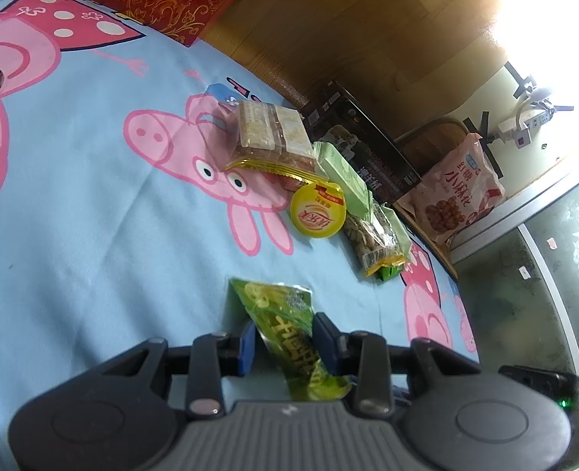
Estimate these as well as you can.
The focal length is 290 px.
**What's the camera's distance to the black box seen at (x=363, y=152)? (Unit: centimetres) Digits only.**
41.1

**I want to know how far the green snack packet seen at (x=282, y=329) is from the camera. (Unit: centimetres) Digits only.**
13.7

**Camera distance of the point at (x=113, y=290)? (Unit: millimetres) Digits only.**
114

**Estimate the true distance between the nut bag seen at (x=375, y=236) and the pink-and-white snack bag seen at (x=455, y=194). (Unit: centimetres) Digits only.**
36.7

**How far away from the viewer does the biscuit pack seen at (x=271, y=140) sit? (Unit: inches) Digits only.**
8.7

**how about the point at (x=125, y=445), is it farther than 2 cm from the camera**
yes

